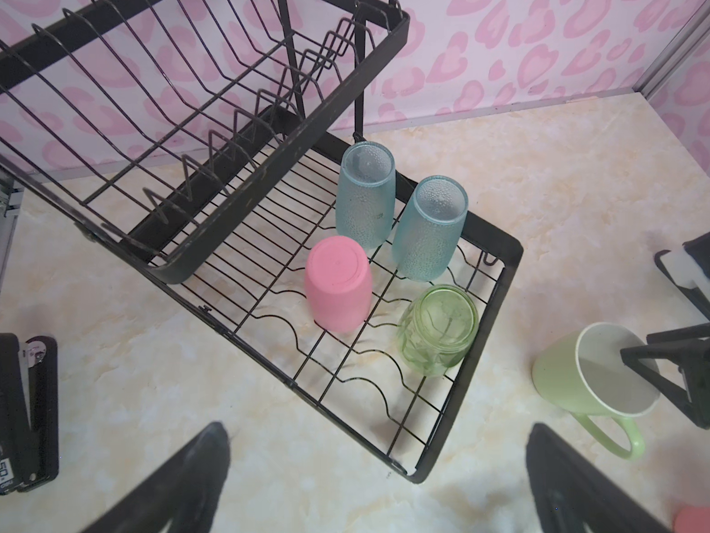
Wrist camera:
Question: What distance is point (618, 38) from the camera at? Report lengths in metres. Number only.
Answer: 0.516

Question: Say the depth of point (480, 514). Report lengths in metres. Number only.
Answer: 0.318

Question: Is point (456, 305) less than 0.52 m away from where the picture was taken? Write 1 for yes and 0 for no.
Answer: 1

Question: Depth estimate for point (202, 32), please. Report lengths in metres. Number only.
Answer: 0.396

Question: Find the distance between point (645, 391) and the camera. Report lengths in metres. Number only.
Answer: 0.277

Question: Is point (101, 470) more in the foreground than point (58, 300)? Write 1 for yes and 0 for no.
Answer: 1

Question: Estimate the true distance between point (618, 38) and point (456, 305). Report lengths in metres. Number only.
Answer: 0.606

